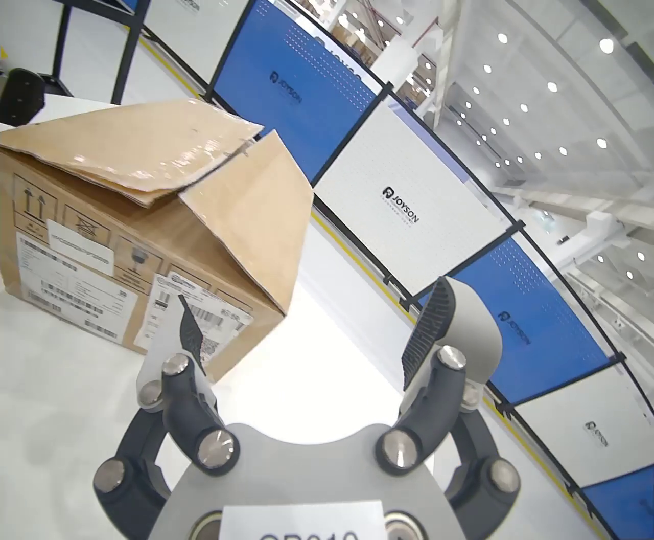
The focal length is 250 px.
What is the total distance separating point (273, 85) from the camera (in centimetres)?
224.8

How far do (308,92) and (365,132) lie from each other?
64.6 centimetres

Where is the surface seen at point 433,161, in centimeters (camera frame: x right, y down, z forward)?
(94.1, -91.2, 197.3)

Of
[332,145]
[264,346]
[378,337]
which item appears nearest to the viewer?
[264,346]

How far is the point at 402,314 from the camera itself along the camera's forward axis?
219.4cm

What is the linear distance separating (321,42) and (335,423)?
8.787 feet

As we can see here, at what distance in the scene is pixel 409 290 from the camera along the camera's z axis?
2.43 m

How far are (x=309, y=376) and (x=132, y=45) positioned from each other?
897mm

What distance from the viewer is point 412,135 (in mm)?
1966

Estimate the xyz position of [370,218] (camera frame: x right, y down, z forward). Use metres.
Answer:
(0.495, -0.510, 2.345)

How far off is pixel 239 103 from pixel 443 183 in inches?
84.37

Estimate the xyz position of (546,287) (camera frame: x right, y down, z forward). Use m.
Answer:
(1.877, 0.108, 1.936)

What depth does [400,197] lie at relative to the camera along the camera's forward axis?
217.7cm

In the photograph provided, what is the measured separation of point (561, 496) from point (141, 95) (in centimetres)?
491.1

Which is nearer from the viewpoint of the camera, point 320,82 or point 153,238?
point 153,238

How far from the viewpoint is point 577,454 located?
2.25 metres

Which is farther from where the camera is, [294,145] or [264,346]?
[294,145]

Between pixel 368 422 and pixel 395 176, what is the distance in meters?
2.12

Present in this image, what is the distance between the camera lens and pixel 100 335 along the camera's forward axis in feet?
0.85

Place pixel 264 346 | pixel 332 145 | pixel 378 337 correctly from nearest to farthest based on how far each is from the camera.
pixel 264 346
pixel 378 337
pixel 332 145

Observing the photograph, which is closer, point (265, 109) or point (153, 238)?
point (153, 238)

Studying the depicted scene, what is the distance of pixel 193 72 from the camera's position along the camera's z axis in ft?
7.76

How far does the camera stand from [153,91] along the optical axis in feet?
5.96
